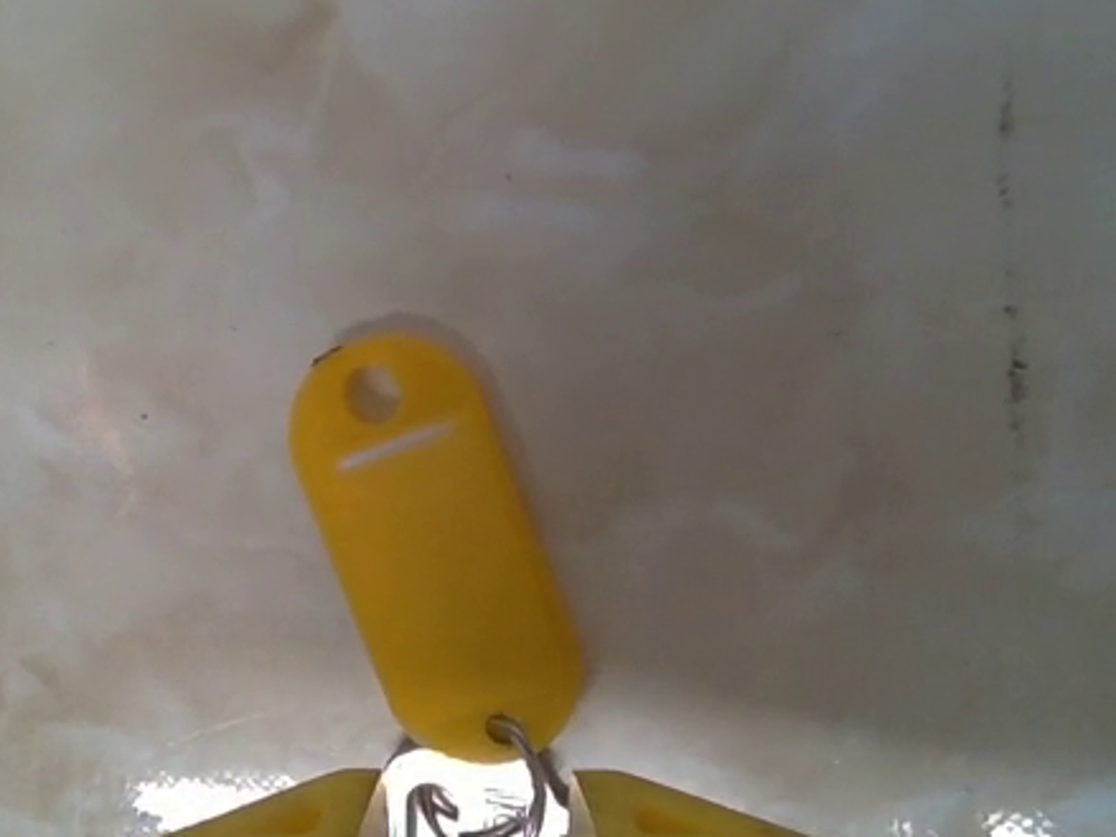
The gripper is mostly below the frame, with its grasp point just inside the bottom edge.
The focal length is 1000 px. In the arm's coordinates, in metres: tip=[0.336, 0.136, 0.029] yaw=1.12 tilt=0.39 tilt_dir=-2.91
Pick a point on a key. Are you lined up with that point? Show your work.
Key: pixel (435, 545)
Going straight down, the gripper lands at: (518, 738)
Offset right in the picture ~ -0.008 m
Offset up in the picture ~ 0.022 m
Picture right, in the arm's axes = (cos(yaw), sin(yaw)) = (cos(1.12), sin(1.12)) = (0.436, 0.900)
Picture up, in the arm's axes = (-sin(yaw), cos(yaw)) = (-0.900, 0.436)
Move = offset right * picture right + offset up * picture up = -0.008 * (0.436, 0.900) + 0.022 * (-0.900, 0.436) = (-0.023, 0.002) m
New position = tip + move = (0.336, 0.136) + (-0.023, 0.002) = (0.313, 0.138) m
Length of the move = sqrt((-0.023)**2 + 0.002**2) = 0.023 m
Lined up (within 0.02 m)? 0.023 >= 0.02, so no
